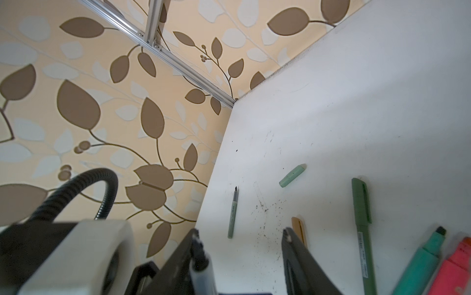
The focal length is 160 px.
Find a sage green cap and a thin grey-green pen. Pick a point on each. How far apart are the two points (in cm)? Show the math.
Sage green cap: at (292, 175), depth ≈ 32.7 cm
Thin grey-green pen: at (233, 214), depth ≈ 42.9 cm
Offset across the image ≈ 16.4 cm
Depth offset = 42.9 − 32.7 = 10.2 cm
Straight-line distance = √(offset across the image² + depth offset²) = √(16.4² + 10.2²) = 19.3 cm
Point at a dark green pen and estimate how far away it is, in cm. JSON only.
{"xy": [361, 217], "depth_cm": 21.0}
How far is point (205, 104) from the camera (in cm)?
77.3
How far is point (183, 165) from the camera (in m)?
0.67
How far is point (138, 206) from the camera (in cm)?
55.8
